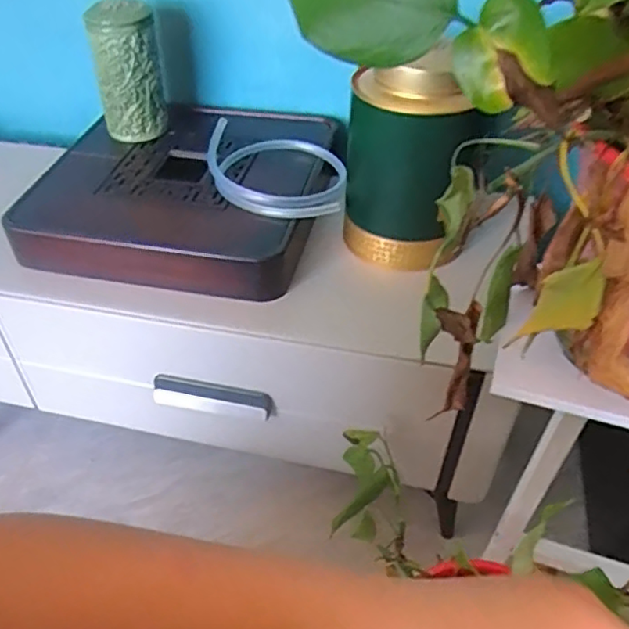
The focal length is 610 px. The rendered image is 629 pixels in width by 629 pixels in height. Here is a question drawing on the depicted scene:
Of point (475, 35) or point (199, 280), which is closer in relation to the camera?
point (475, 35)

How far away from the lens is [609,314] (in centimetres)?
33.6

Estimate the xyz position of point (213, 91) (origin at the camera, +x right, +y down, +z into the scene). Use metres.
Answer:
(-0.153, -0.334, 0.932)

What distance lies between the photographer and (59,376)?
2.642 ft

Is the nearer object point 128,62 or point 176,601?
point 176,601

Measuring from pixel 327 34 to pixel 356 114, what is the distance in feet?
1.235

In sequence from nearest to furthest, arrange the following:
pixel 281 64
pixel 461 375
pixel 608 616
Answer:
pixel 608 616, pixel 461 375, pixel 281 64

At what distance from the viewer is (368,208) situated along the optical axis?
0.719 meters

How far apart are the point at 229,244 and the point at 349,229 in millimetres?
147

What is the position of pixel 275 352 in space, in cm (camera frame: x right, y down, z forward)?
(-4.3, 4.3, 67.1)

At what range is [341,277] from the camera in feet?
2.358

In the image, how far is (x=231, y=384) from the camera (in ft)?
2.376

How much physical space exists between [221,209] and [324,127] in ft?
0.795

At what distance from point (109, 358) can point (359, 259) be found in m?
0.338

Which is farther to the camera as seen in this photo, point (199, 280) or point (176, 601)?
point (199, 280)

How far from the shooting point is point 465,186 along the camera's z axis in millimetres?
388

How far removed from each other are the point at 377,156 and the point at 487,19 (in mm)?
432

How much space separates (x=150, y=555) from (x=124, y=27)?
0.702 meters

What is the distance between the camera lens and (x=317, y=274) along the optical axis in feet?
2.379

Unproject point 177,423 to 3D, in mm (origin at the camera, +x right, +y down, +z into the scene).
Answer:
(-180, 144, 779)

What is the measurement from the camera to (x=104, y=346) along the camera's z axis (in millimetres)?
740

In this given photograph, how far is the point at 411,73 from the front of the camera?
2.054 feet

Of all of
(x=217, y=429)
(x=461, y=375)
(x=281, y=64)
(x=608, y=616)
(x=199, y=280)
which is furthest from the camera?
(x=281, y=64)
